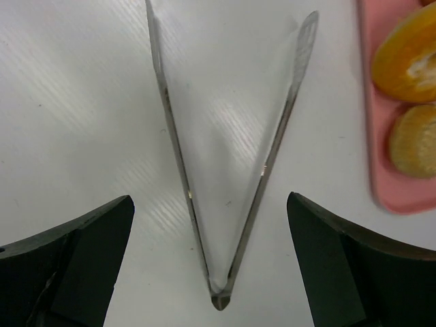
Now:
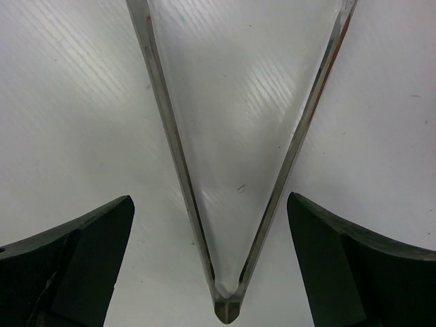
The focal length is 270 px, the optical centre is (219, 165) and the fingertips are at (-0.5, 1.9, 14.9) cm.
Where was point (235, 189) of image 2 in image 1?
[223, 204]
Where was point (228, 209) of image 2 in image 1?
[218, 219]
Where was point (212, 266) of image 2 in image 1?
[207, 266]
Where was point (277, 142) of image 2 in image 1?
[253, 169]
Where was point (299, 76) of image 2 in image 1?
[267, 124]
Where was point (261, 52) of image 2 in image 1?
[242, 108]
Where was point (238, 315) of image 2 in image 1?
[227, 304]
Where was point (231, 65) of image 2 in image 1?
[221, 116]
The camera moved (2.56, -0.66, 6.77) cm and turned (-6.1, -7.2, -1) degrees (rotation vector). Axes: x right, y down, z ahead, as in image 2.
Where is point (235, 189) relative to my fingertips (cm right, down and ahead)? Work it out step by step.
Match in image 1: (223, 204)
Lens distortion: small
Corrected for the turn = (223, 204) rotated by (6.1, 7.2, 1) degrees = (257, 176)
Disparity in x = 257 - 235 = 22 px
Pixels from centre = 257 - 219 = 38 px
Depth = (focal length * move right - pixels from centre * move ahead) / disparity = (270 * 2.56 - 38 * 6.77) / 22 = (691.2 - 257.26) / 22 = 433.94 / 22 = 19.7 cm
Right of the camera = (x - centre x) * depth / focal length = (235 - 219) * 19.7 / 270 = 1.2 cm
Down from the camera = (y - centre y) * depth / focal length = (189 - 165) * 19.7 / 270 = 1.8 cm
Offset = (right, down, depth) - fingertips = (1.2, 1.8, 19.7) - (-0.5, 1.9, 14.9) = (1.7, -0.1, 4.8) cm
If I closed now, would that point be between the fingertips? no
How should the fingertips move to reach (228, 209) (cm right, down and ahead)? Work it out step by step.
Match in image 1: (218, 219)
Lens distortion: small
Corrected for the turn = (218, 219) rotated by (6.1, 7.2, 1) degrees = (251, 190)
Disparity in x = 251 - 228 = 23 px
Pixels from centre = 251 - 219 = 32 px
Depth = (focal length * move right - pixels from centre * move ahead) / disparity = (270 * 2.56 - 32 * 6.77) / 23 = (691.2 - 216.64) / 23 = 474.56 / 23 = 20.6 cm
Right of the camera = (x - centre x) * depth / focal length = (228 - 219) * 20.6 / 270 = 0.7 cm
Down from the camera = (y - centre y) * depth / focal length = (209 - 165) * 20.6 / 270 = 3.4 cm
Offset = (right, down, depth) - fingertips = (0.7, 3.4, 20.6) - (-0.5, 1.9, 14.9) = (1.2, 1.5, 5.7) cm
If I closed now, would that point be between the fingertips? no
